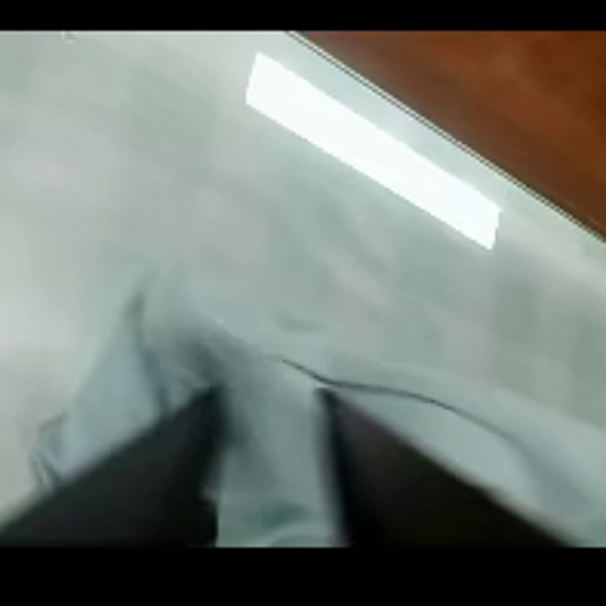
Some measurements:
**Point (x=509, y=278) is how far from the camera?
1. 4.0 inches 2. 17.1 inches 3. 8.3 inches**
2

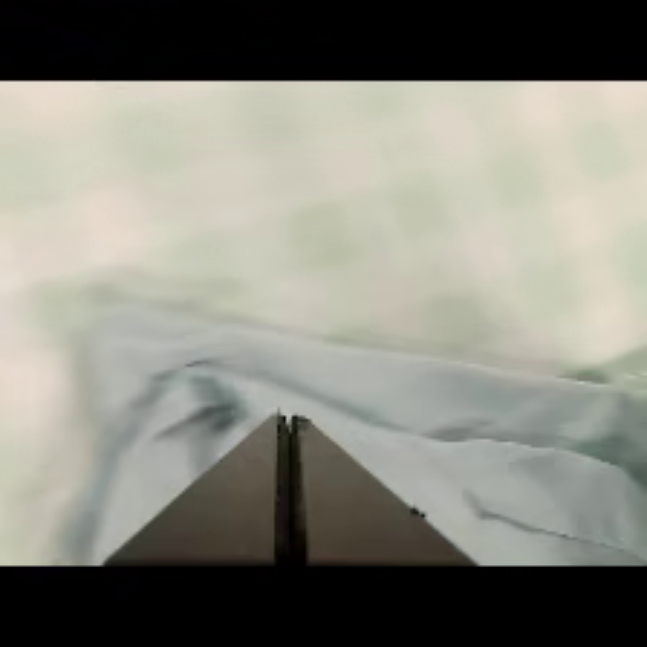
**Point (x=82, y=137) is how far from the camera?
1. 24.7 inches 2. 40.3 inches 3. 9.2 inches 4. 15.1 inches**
4

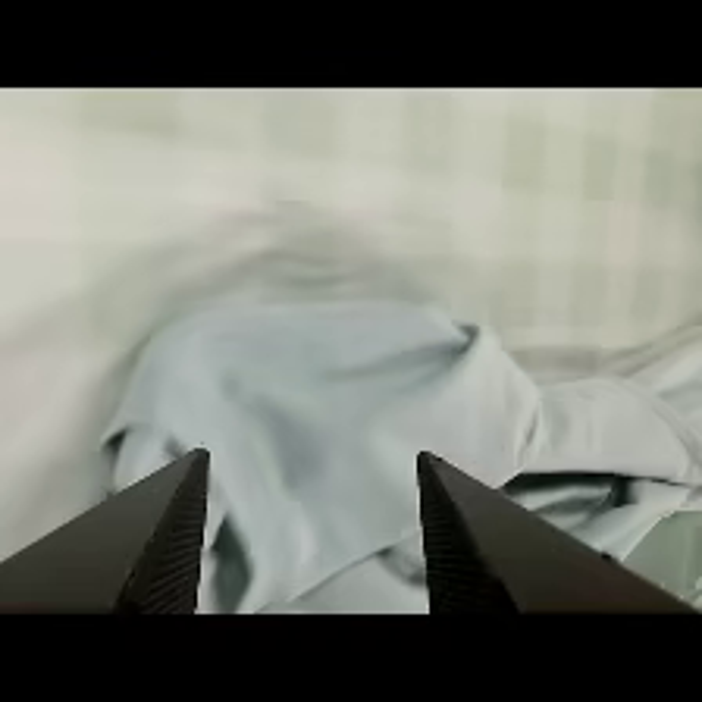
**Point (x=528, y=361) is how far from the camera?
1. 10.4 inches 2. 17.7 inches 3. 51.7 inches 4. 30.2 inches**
2

